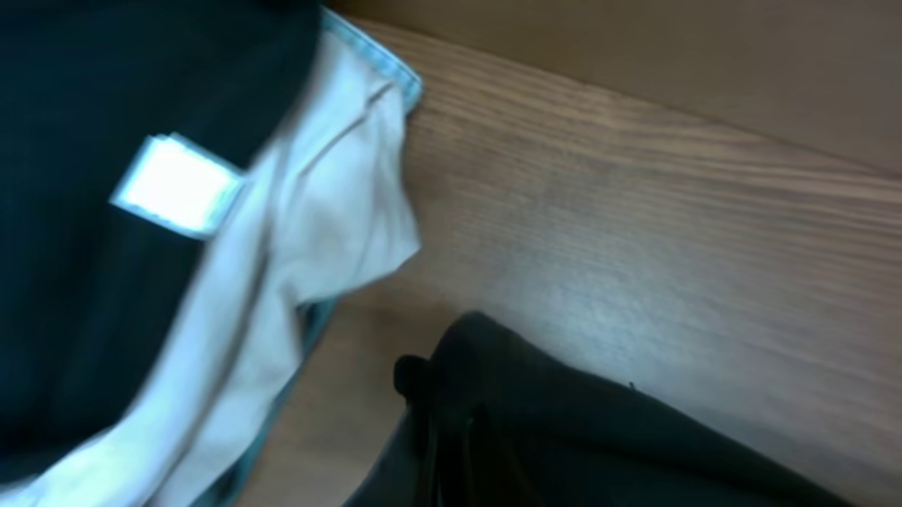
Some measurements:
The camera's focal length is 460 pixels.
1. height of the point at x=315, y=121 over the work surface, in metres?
0.085 metres.
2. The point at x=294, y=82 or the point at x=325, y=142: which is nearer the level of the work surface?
The point at x=325, y=142.
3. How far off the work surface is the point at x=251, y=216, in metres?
0.094 metres.
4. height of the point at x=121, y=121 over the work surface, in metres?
0.129 metres.
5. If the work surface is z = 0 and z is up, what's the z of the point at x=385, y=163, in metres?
0.060 metres.
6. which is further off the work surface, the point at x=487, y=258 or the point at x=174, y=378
The point at x=174, y=378.
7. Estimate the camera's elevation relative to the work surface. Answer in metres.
0.270 metres.
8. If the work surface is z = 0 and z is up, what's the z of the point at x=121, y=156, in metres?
0.127 metres.
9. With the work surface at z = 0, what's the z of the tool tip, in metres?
0.171 metres.
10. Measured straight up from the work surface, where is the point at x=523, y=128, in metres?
0.000 metres.
